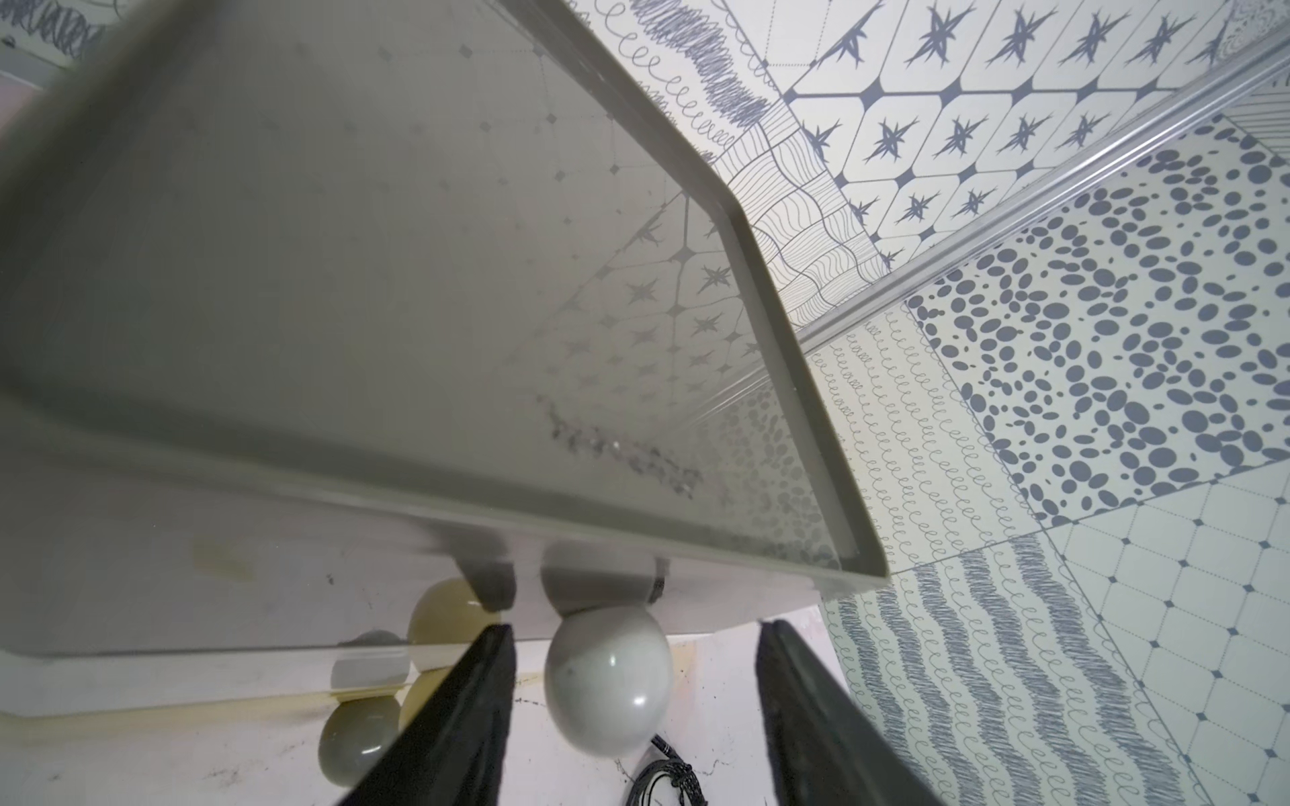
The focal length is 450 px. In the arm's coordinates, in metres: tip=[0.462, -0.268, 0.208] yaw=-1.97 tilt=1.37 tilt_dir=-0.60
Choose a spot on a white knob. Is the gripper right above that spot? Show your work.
White knob: pixel (607, 677)
Where the gripper would land: (636, 648)
Error right in the picture ≈ -0.005 m
Error up in the picture ≈ -0.005 m
Picture right, in the arm's axes = (cos(yaw), sin(yaw)) = (cos(-1.97), sin(-1.97)) = (-0.389, -0.921)
Picture up, in the arm's axes = (-sin(yaw), cos(yaw)) = (0.921, -0.389)
Move = error right × picture right + error up × picture up = -0.005 × (-0.389, -0.921) + (-0.005) × (0.921, -0.389) = (-0.003, 0.007) m
New position = tip + move = (0.462, -0.268) + (-0.003, 0.007) = (0.459, -0.261) m
Distance to move = √((-0.003)² + 0.007²) = 0.008 m
Lined up (within 0.02 m)? 0.008 < 0.02, so yes
